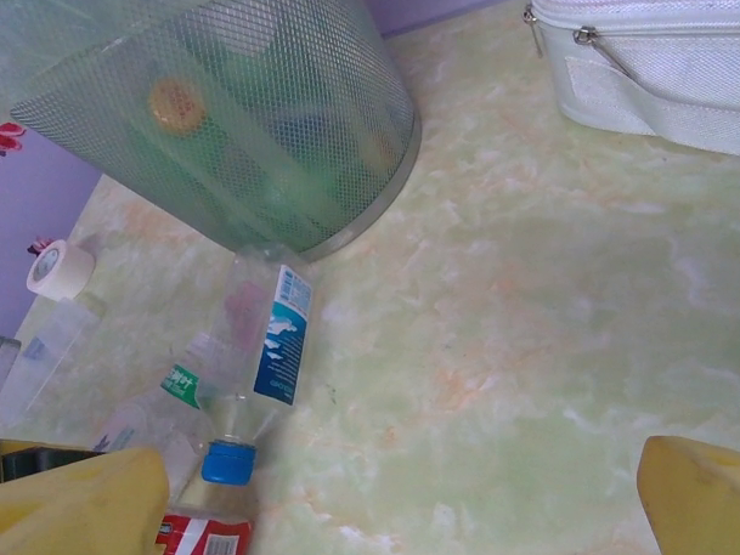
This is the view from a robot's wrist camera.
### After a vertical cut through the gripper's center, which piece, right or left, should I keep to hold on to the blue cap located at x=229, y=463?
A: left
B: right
A

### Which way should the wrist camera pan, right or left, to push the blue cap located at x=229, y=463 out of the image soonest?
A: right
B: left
A

